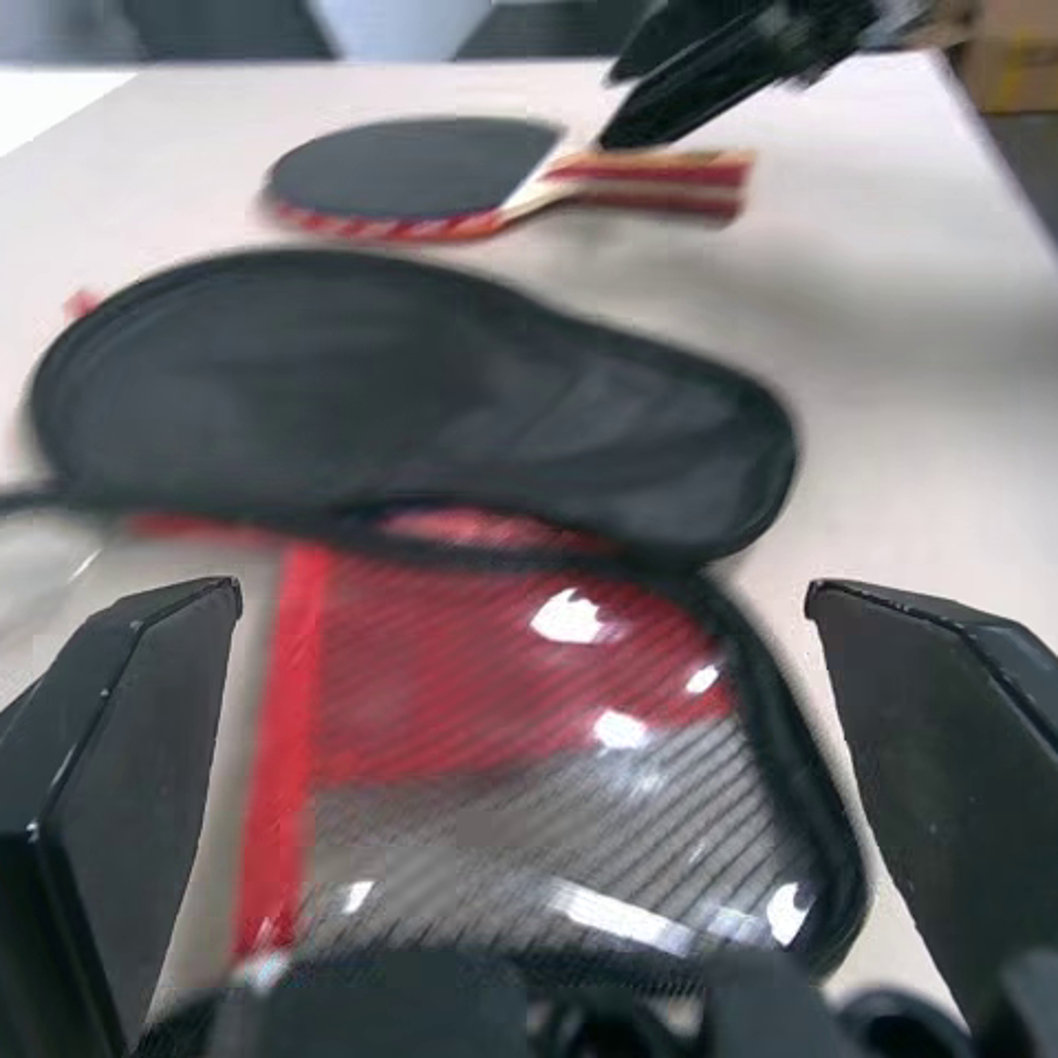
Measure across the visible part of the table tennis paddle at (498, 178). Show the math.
True size ~ 24.8 cm
Endpoints: (270, 178), (746, 178)
Apparent size = 746 - 270 = 476 px
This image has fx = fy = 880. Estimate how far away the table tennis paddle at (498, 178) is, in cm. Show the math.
Distance from the camera = focal length * true size / apparent size = 880 * 24.8 / 476 = 45.8 cm
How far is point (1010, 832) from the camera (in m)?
0.068
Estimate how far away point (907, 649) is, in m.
0.084
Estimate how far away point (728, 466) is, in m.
0.261
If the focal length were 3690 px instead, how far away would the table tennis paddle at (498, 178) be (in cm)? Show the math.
Distance from the camera = focal length * true size / apparent size = 3690 * 24.8 / 476 = 192.3 cm
